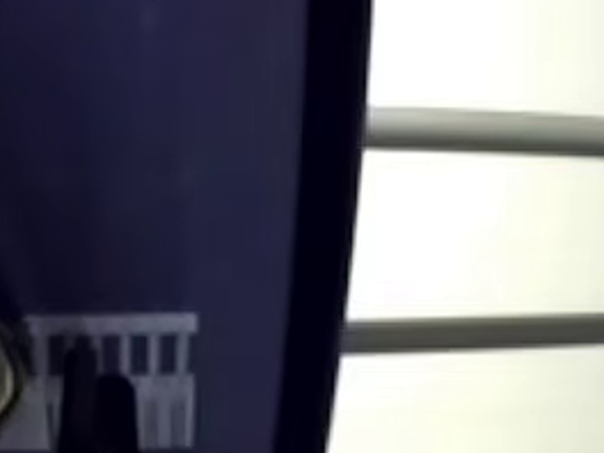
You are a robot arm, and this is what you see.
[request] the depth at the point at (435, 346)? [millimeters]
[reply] Approximately 210 millimeters.
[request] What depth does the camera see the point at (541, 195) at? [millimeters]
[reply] Approximately 197 millimeters.
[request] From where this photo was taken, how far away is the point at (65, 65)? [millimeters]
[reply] Approximately 158 millimeters.
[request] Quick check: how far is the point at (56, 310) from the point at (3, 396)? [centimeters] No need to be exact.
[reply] Approximately 2 centimeters.
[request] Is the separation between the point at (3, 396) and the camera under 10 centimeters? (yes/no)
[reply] No.
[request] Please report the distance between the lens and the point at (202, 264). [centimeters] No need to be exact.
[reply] Approximately 18 centimeters.
